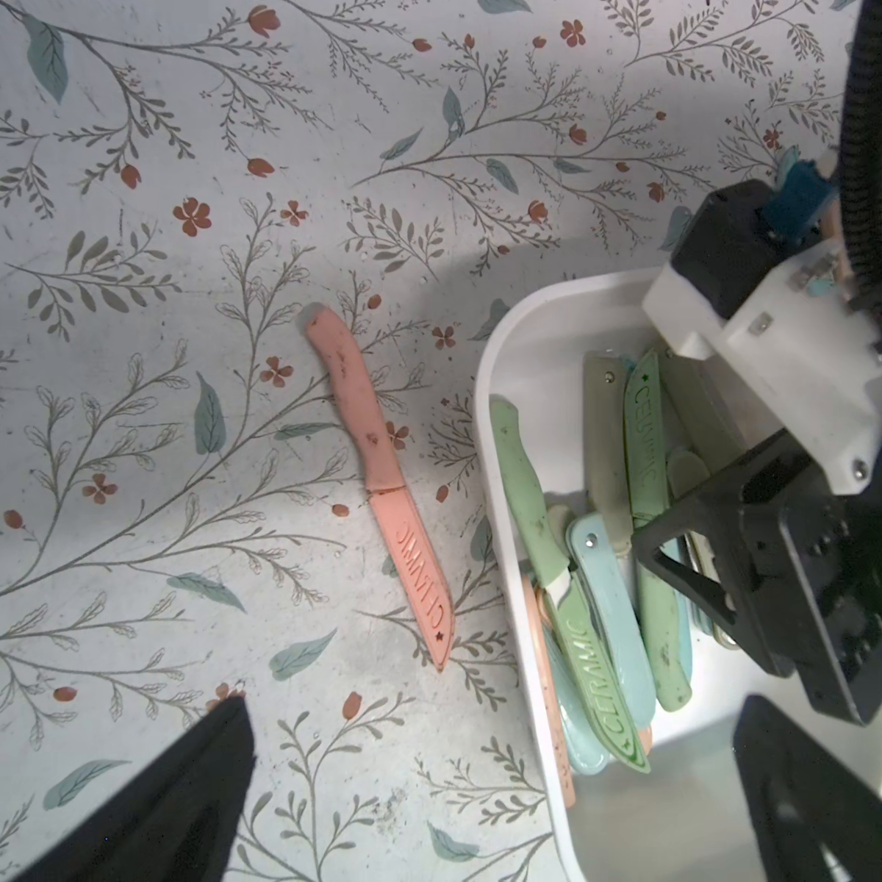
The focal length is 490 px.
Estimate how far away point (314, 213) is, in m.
0.249
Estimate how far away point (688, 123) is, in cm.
30.6
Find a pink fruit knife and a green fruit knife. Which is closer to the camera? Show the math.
Pink fruit knife: at (375, 473), depth ≈ 23.5 cm
Green fruit knife: at (646, 444), depth ≈ 26.0 cm
Depths: 23.5 < 26.0
Closer to the camera: pink fruit knife
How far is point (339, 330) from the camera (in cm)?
23.5
